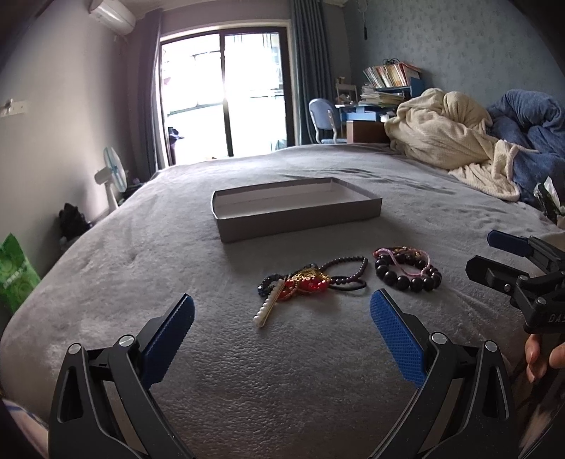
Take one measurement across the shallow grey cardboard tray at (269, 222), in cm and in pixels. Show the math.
Real size ≈ 32.0 cm
Edges: (214, 217), (374, 193)
Apparent size = √((374 - 214)² + (217 - 193)²) = 162 px
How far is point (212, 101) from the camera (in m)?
2.44
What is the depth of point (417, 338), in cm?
6.5
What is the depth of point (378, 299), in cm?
10.2
